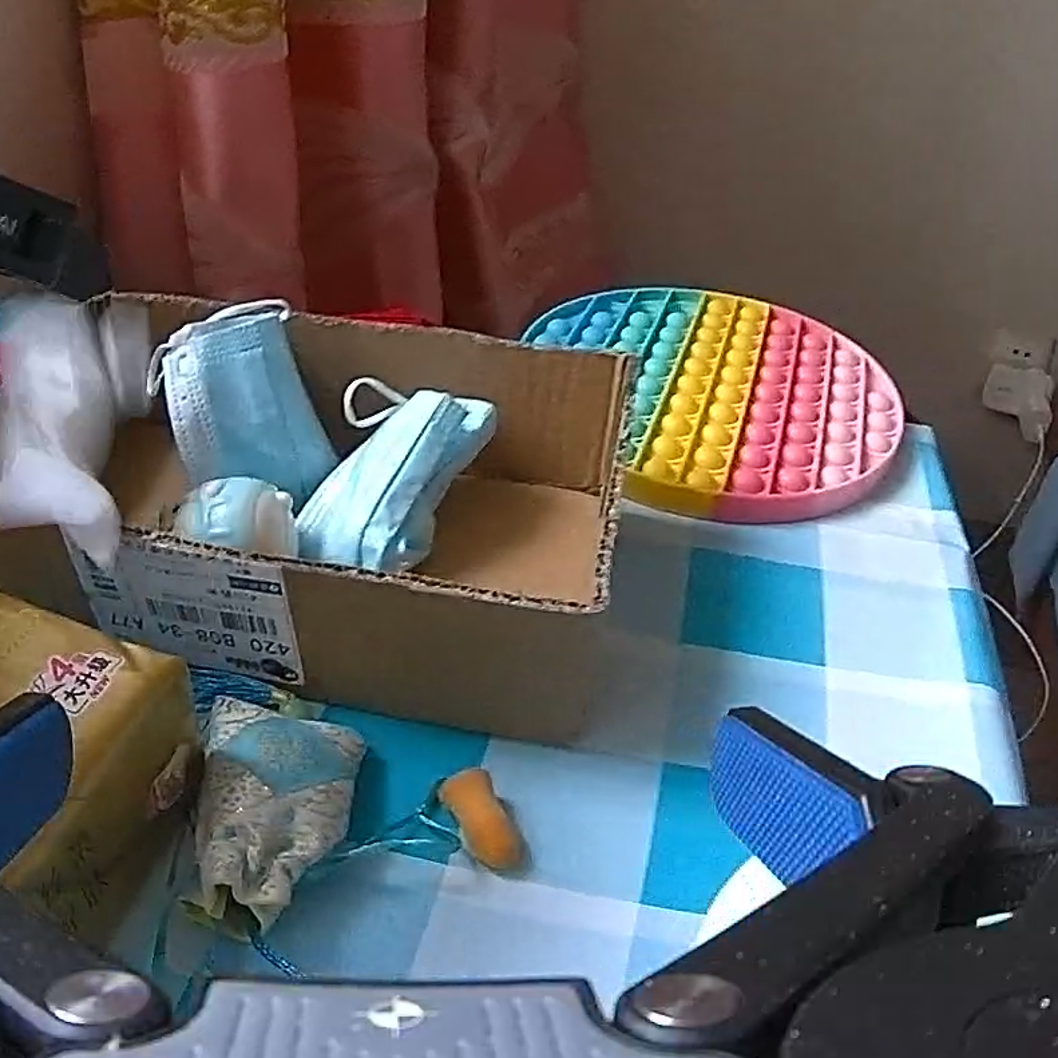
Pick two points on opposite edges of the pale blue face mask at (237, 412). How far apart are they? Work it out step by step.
True size: about 5.2 cm
Edge pixels: (174, 433), (305, 391)
Size in pixels = sqrt((305 - 174)^2 + (433 - 391)^2) = 138 px
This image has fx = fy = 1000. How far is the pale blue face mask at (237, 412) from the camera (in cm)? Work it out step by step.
Depth = focal length * true size / size in pixels = 1000 * 5.2 / 138 = 37.7 cm
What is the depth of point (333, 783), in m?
0.276
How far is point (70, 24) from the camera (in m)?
0.623
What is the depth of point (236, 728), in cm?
28.9
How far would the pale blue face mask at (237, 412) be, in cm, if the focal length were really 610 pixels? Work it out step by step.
Depth = focal length * true size / size in pixels = 610 * 5.2 / 138 = 23.0 cm
